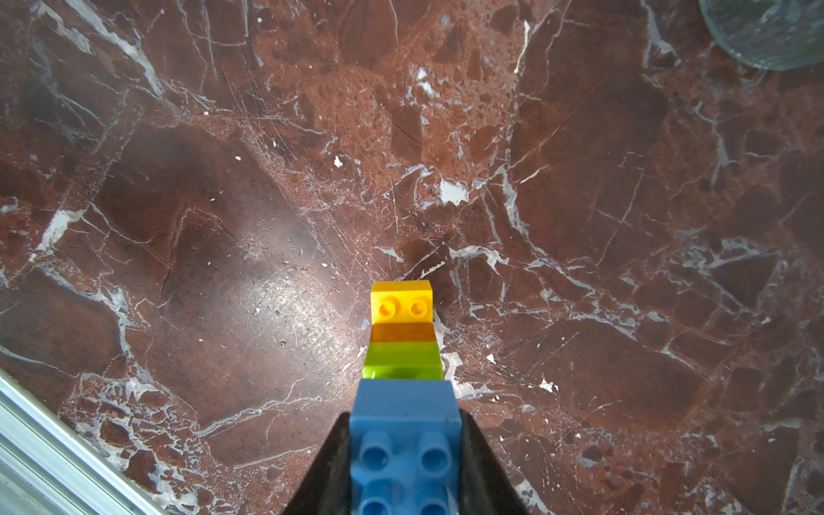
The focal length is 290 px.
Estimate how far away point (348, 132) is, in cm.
18.7
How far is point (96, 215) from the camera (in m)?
0.20
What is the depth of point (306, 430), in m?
0.23
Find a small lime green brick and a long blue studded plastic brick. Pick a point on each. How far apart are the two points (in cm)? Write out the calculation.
Small lime green brick: pixel (396, 360), depth ≈ 11.8 cm
Long blue studded plastic brick: pixel (404, 422), depth ≈ 8.2 cm
Offset in the image plane ≈ 0.6 cm
Depth offset = 11.8 − 8.2 = 3.6 cm
Total distance = √(offset in the image plane² + depth offset²) = √(0.6² + 3.6²) = 3.6 cm
